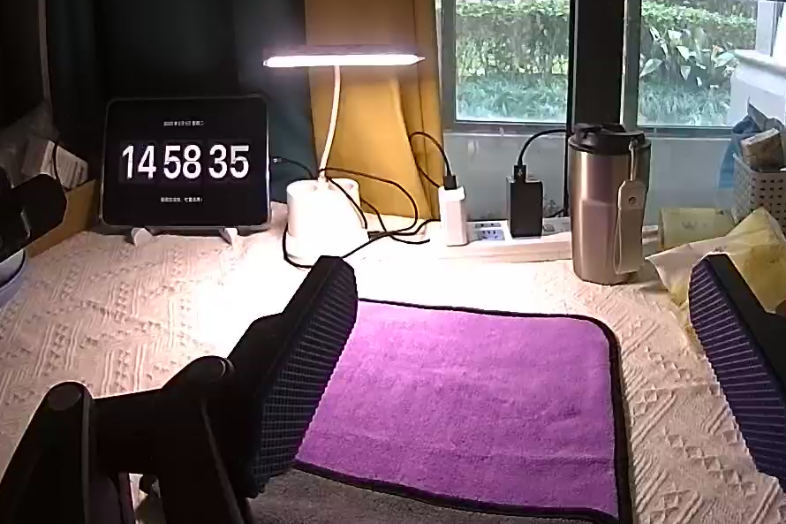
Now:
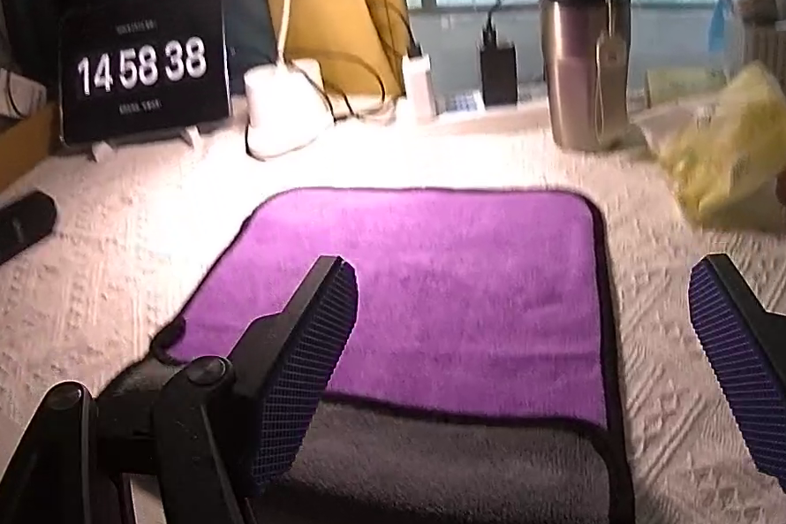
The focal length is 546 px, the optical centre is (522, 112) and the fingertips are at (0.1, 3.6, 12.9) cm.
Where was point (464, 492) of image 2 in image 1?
out of view
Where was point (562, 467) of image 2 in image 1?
out of view
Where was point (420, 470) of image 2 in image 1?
out of view
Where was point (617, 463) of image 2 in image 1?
out of view
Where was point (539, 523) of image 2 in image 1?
out of view
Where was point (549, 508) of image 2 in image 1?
out of view
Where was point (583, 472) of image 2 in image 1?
out of view
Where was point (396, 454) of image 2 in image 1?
out of view
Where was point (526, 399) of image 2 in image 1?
[550, 495]
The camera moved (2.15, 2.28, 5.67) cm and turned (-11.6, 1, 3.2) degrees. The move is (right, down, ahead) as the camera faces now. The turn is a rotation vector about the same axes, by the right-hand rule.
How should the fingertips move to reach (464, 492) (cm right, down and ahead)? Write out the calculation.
Same point in image 1: out of view, so can't triangulate
Depth by eye ≈ 20.0 cm
Right of the camera ≈ -2.6 cm
Down from the camera ≈ 17.0 cm
Offset = (right, down, depth) - fingertips = (-2.6, 17.0, 20.0) - (0.1, 3.6, 12.9) = (-2.7, 13.4, 7.1) cm
Between the fingers? no
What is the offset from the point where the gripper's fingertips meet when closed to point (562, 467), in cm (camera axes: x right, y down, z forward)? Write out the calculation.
Same point in image 1: out of view, so can't triangulate
Depth by eye ≈ 21.4 cm
Right of the camera ≈ 1.9 cm
Down from the camera ≈ 16.5 cm
Offset = (right, down, depth) - fingertips = (1.9, 16.5, 21.4) - (0.1, 3.6, 12.9) = (1.8, 12.9, 8.5) cm
Between the fingers? no
